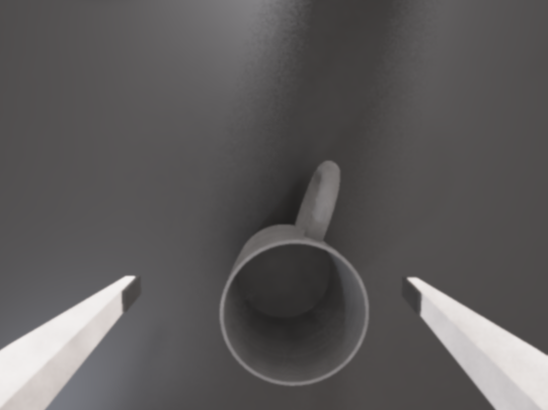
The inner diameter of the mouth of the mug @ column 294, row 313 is 0.069 meters.
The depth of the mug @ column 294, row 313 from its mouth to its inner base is 0.068 meters.
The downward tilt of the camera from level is 82 deg.
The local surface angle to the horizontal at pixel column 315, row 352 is 86 deg.
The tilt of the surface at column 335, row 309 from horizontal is 86 deg.
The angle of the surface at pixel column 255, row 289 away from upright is 90 deg.
